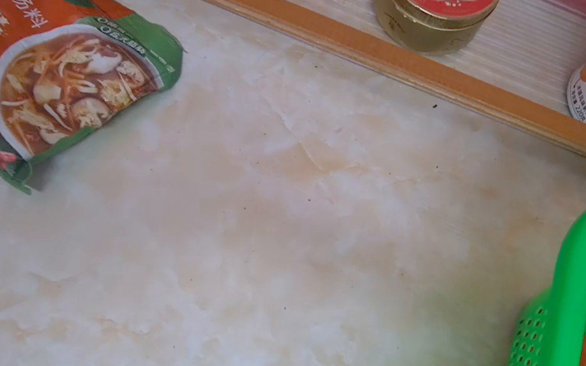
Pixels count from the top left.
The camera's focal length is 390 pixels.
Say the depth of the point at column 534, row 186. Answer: Around 291 mm
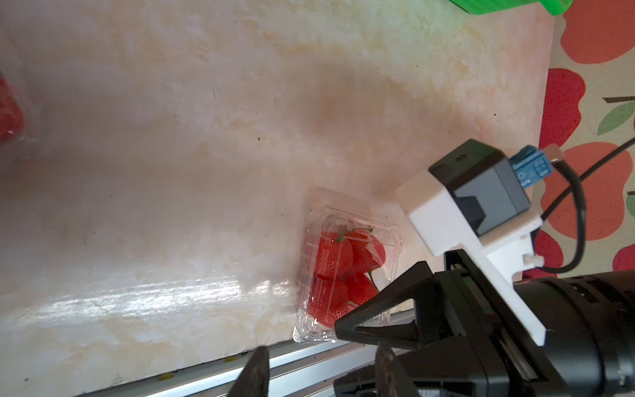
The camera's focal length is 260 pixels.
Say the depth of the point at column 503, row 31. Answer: Around 429 mm
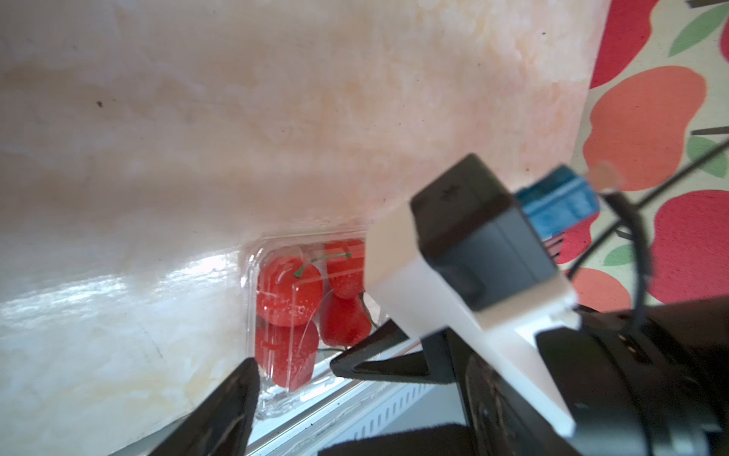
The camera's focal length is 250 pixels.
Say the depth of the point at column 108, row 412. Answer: Around 130 mm
